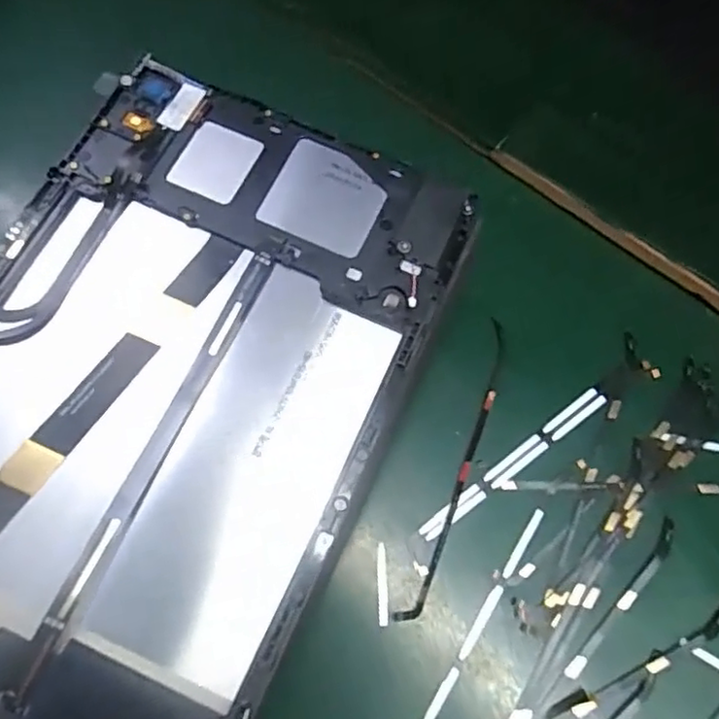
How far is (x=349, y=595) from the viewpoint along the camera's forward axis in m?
0.260

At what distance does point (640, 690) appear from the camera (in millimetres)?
252

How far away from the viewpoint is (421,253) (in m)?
0.237

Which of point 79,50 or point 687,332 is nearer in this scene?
point 687,332

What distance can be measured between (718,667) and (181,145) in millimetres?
294

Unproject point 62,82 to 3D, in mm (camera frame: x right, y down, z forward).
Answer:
(-188, -175, 408)

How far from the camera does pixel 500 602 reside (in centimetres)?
26.3

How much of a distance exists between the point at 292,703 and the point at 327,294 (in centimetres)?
15.4

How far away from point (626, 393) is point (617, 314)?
3.9cm

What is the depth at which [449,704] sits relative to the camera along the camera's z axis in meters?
0.251

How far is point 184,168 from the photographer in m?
0.246

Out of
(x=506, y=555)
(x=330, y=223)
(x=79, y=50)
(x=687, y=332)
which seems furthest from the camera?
(x=79, y=50)

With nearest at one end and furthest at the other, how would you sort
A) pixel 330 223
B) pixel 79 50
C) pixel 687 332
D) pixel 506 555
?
1. pixel 330 223
2. pixel 506 555
3. pixel 687 332
4. pixel 79 50

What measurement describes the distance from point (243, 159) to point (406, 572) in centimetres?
17.7

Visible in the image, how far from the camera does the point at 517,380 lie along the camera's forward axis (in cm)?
29.4

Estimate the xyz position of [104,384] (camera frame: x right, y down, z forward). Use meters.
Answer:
(-0.086, 0.008, 0.217)

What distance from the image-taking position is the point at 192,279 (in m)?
0.233

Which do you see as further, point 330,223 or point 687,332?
point 687,332

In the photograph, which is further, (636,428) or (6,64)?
(6,64)

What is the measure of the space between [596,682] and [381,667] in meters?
0.084

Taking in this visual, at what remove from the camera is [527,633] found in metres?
0.260

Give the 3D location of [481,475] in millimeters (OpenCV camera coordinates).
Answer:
(53, 50, 279)

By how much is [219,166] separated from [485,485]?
0.170 m
